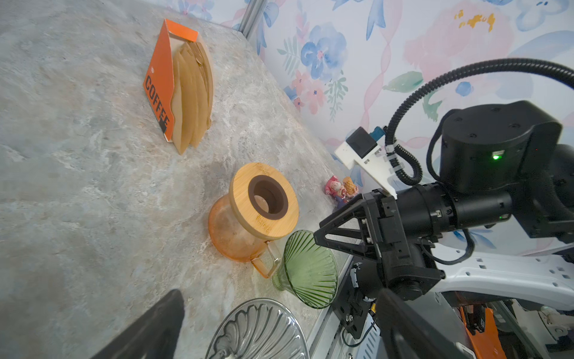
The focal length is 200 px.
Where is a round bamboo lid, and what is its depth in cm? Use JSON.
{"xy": [256, 192], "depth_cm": 26.7}
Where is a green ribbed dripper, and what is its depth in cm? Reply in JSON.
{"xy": [314, 284], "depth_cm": 28.5}
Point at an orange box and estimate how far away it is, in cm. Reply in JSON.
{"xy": [176, 34], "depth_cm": 29.7}
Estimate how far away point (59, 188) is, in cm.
22.2
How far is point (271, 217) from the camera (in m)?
0.245
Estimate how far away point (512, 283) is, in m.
0.297
